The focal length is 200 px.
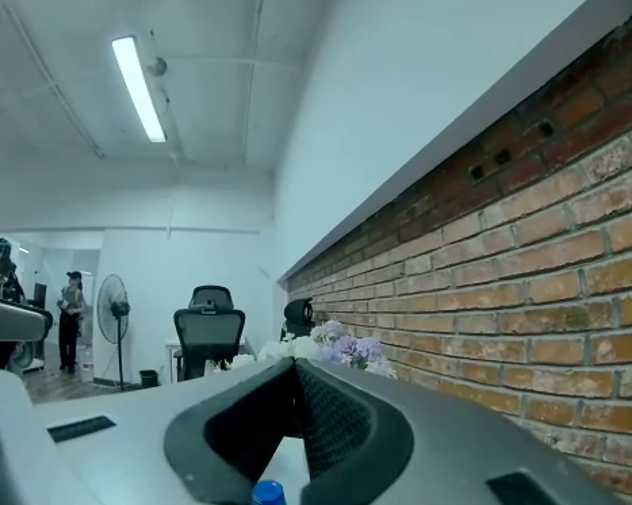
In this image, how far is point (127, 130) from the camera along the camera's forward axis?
1925 millimetres

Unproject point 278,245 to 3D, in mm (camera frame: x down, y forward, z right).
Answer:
(-80, 2340, -438)

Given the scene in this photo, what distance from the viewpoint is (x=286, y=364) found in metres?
0.098

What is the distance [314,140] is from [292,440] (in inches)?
55.66

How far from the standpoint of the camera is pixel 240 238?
8.611 ft

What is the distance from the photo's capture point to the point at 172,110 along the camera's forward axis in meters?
1.789

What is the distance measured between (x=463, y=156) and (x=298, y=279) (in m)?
1.744

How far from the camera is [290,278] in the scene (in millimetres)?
2371

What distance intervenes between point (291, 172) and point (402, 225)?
4.548 ft

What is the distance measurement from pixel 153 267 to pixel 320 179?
2.415 metres

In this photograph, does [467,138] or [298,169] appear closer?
[467,138]

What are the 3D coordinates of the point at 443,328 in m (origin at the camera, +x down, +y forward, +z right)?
(0.204, 0.502, 0.354)

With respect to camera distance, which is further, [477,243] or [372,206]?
[372,206]

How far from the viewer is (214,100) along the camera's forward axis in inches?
72.04

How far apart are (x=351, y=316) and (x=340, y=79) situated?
1.169m

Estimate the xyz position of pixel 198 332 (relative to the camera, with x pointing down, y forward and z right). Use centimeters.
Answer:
(57.8, 127.9, -84.7)

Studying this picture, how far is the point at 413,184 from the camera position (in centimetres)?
63.9

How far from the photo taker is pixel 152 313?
6.540 ft

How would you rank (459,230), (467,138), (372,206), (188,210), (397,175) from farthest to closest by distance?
(188,210) → (372,206) → (397,175) → (459,230) → (467,138)

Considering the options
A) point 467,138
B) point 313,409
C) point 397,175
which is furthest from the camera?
point 397,175

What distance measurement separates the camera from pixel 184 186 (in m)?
2.572

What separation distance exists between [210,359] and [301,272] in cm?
108.6

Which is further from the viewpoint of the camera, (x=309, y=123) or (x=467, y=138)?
(x=309, y=123)
